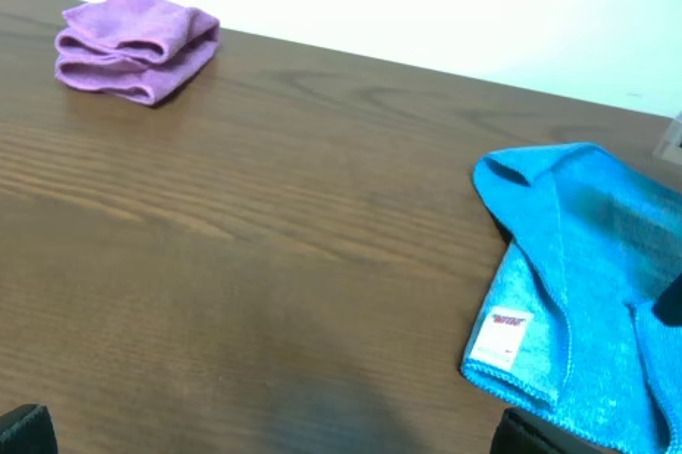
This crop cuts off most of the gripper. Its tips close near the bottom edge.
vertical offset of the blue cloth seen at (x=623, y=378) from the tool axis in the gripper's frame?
Down: 11.2 cm.

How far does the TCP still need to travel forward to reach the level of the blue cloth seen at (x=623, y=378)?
Roughly 15.1 cm.

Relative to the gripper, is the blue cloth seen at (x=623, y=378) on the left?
no

